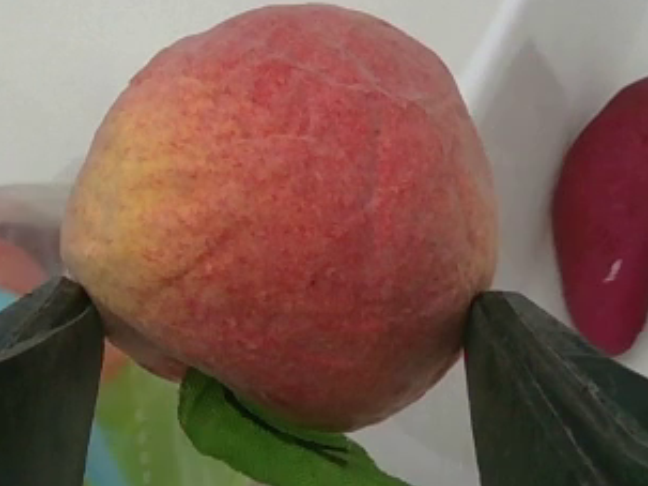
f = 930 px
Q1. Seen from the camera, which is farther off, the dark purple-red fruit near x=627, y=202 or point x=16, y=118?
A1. point x=16, y=118

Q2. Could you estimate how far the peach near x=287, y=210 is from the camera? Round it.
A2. about 13cm

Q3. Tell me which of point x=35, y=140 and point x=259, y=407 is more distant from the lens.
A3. point x=35, y=140

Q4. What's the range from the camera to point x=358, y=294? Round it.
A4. about 13cm

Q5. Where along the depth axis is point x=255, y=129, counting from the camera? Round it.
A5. about 13cm

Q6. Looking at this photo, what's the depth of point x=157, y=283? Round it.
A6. about 13cm

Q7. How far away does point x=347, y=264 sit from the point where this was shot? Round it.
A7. about 13cm

